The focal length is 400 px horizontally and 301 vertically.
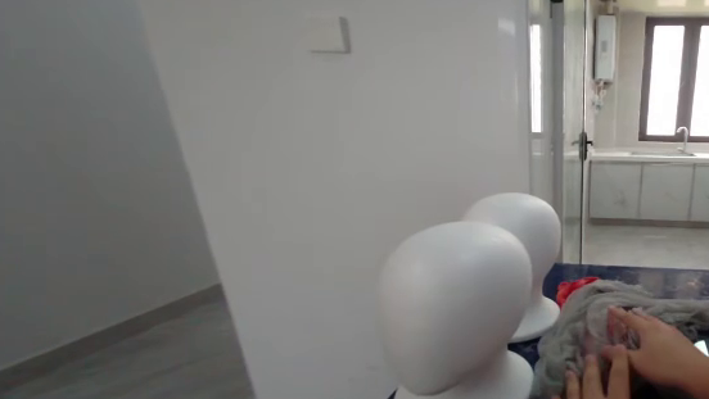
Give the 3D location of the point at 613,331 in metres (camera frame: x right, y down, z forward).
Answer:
(0.306, 0.244, 0.474)

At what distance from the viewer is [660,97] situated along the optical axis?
9.781ft

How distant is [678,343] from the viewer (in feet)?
1.177

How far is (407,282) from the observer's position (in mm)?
433

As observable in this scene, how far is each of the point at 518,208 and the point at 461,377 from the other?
12.27 inches

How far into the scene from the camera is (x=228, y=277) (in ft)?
4.888

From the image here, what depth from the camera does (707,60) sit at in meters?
2.615

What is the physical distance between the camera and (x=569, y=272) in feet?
3.595

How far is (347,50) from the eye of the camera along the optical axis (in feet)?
3.207

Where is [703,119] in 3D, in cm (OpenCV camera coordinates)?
(284.5, -100.8, 280.0)

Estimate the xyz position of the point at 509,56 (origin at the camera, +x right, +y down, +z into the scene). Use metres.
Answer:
(0.269, -0.391, 0.808)

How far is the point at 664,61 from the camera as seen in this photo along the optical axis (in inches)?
112.50

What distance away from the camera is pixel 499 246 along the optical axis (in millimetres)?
449
